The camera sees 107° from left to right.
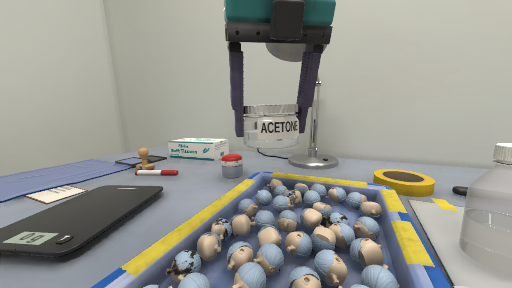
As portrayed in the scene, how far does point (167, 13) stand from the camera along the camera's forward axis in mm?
999

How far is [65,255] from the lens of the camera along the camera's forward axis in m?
0.259

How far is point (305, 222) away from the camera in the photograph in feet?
0.933

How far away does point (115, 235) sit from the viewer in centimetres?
29.9

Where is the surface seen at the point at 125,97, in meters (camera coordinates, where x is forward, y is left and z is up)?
(1.284, 0.882, 0.314)

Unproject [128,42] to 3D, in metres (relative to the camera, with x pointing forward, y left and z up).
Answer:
(1.177, 0.790, 0.629)

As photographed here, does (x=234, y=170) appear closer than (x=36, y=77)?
Yes

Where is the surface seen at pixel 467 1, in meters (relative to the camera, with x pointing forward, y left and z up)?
(0.518, -0.577, 0.389)

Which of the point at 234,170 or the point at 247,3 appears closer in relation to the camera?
the point at 247,3

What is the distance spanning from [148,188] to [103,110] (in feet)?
3.802

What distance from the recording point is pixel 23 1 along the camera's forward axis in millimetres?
933

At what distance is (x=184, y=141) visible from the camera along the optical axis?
2.598 feet

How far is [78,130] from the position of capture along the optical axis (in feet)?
3.752

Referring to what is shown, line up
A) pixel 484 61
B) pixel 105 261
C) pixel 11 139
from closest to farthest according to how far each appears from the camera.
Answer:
pixel 105 261 < pixel 484 61 < pixel 11 139

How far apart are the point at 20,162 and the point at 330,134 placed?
4.875 ft

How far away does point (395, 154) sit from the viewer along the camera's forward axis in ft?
2.132

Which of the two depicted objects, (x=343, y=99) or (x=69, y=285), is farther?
(x=343, y=99)

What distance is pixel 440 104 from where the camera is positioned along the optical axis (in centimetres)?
57.7

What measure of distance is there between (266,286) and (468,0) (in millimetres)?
846

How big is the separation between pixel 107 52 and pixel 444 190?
5.835 feet

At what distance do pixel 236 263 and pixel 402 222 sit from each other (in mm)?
218

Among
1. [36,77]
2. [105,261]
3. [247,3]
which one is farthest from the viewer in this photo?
[36,77]

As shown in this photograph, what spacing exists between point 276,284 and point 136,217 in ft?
0.932
